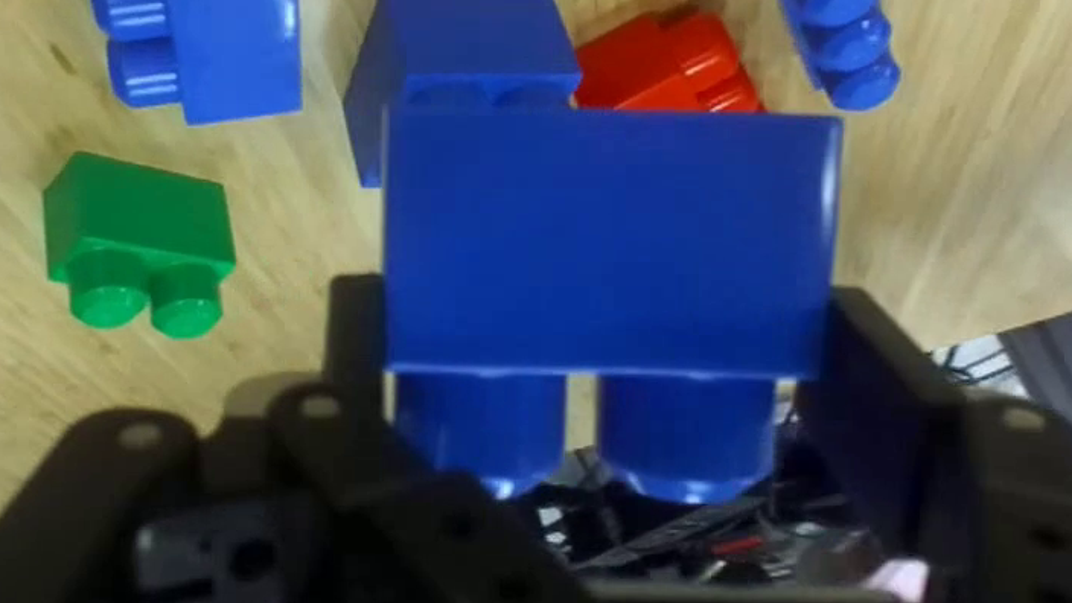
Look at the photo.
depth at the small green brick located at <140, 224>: 40.1 cm.
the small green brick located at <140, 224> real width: 6.8 cm.
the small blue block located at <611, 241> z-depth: 14.8 cm.
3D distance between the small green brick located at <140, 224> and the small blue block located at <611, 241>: 28.1 cm.
